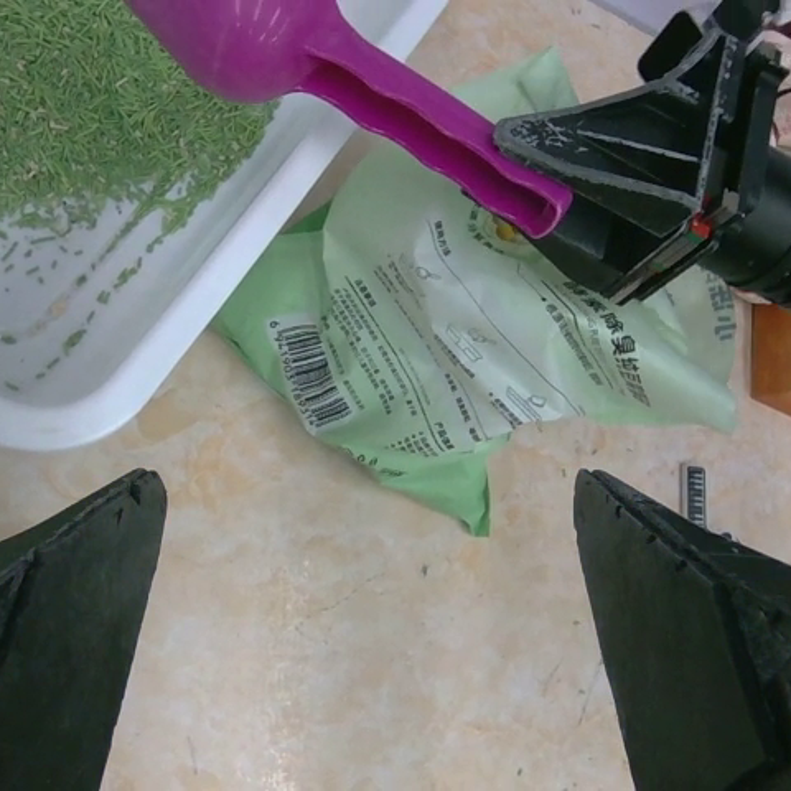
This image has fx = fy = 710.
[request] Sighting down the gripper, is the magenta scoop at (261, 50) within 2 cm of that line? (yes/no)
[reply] No.
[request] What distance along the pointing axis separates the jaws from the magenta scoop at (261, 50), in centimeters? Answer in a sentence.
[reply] Only counting the approach direction, the magenta scoop at (261, 50) is forward of the fingertip plane by 17.3 cm.
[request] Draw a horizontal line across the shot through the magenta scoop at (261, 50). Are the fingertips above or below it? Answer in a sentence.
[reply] The fingertips appear below the magenta scoop at (261, 50) in the shot.
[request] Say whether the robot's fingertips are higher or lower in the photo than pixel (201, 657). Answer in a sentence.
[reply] The robot's fingertips are higher in the photo.
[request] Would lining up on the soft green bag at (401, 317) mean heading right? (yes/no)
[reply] Yes.
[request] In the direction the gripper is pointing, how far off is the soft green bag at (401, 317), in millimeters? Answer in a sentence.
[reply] The forward offset of the soft green bag at (401, 317) from the gripper's fingertips along the approach axis is 189 mm.
